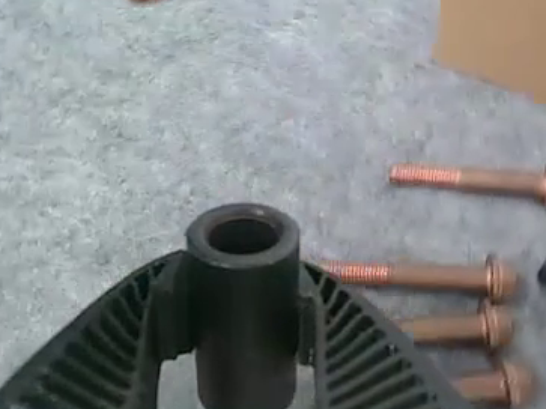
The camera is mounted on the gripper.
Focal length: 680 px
1. So how far away from us is the bolt at x=480, y=181 in this picture? Answer in inches. Roughly is fine. Answer in a sentence.
The distance from the camera to the bolt at x=480, y=181 is 11 inches.
2. So how far away from us is the loose bolts at x=412, y=277 in this picture? Answer in inches. Roughly is fine. Answer in a sentence.
The distance from the camera to the loose bolts at x=412, y=277 is 10 inches.
3. So how far away from us is the sleeve at x=239, y=354 in this picture? Answer in inches. Roughly is fine. Answer in a sentence.
The distance from the camera to the sleeve at x=239, y=354 is 5 inches.
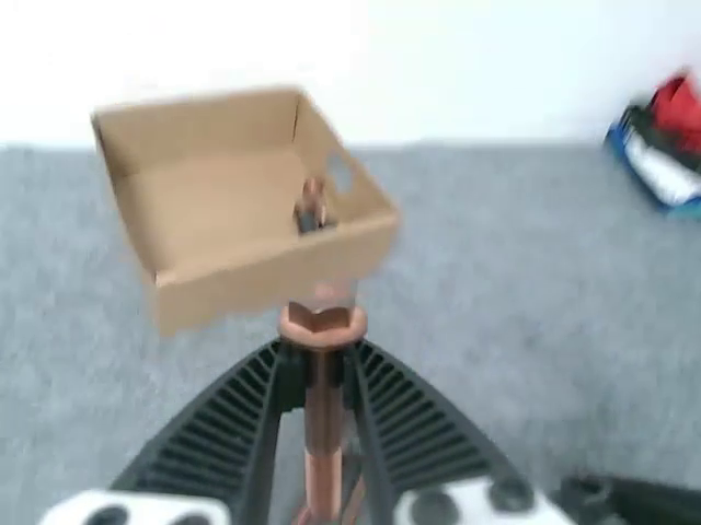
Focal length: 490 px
4. So how far away from us is the surface at x=153, y=389 in this picture? Answer in inches. Roughly is fine. Answer in a sentence.
The distance from the camera to the surface at x=153, y=389 is 13 inches.
5. So how far away from us is the surface at x=619, y=395 in this picture? Answer in inches. Roughly is fine. Answer in a sentence.
The distance from the camera to the surface at x=619, y=395 is 16 inches.
6. So how far away from us is the bolt at x=321, y=325 in this picture? Answer in inches. Roughly is fine. Answer in a sentence.
The distance from the camera to the bolt at x=321, y=325 is 5 inches.
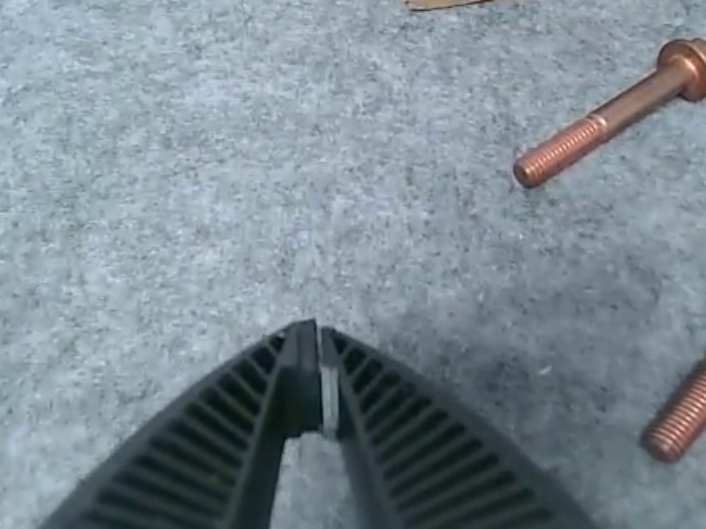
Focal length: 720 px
7. So how far away from us is the bolts at x=619, y=115 in this picture? Answer in inches. Roughly is fine. Answer in a sentence.
The distance from the camera to the bolts at x=619, y=115 is 8 inches.
8. So how far away from us is the surface at x=174, y=385 in this picture? Answer in inches. Roughly is fine. Answer in a sentence.
The distance from the camera to the surface at x=174, y=385 is 7 inches.
9. So how far away from us is the surface at x=2, y=153 in this picture? Answer in inches. Roughly is fine. Answer in a sentence.
The distance from the camera to the surface at x=2, y=153 is 8 inches.
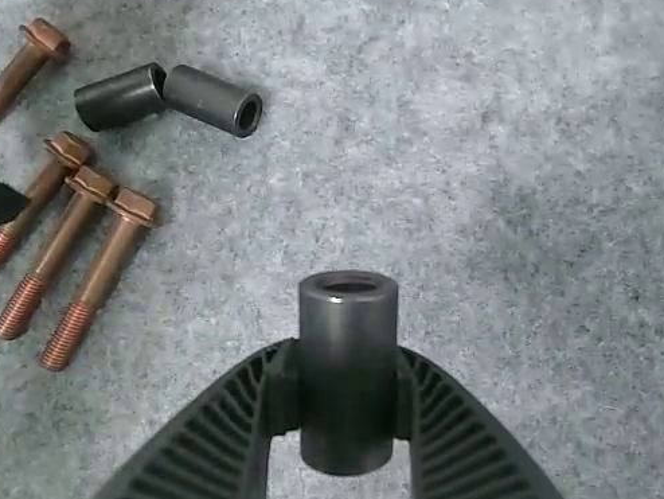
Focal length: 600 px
10. So how far away from us is the surface at x=575, y=361 in this picture? Answer in inches. Roughly is fine. Answer in a sentence.
The distance from the camera to the surface at x=575, y=361 is 8 inches.
11. So how far away from us is the black sleeve at x=346, y=362 in this picture? Answer in inches. Roughly is fine. Answer in a sentence.
The distance from the camera to the black sleeve at x=346, y=362 is 5 inches.
12. So how far away from us is the surface at x=597, y=373 in this picture? Answer in inches. Roughly is fine. Answer in a sentence.
The distance from the camera to the surface at x=597, y=373 is 8 inches.
